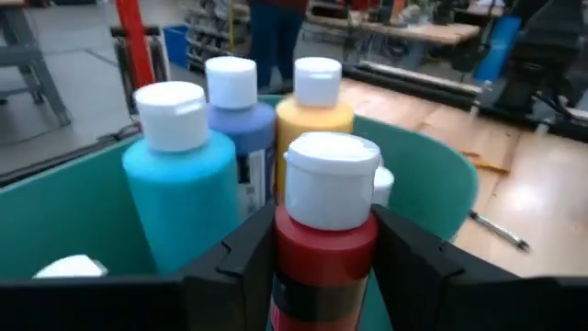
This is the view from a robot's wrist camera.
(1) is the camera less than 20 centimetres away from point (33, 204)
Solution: yes
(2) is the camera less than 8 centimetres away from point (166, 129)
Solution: no
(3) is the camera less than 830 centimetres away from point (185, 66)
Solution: yes
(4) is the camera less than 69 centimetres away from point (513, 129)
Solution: yes
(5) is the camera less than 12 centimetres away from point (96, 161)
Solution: no
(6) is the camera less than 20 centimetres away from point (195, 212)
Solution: yes
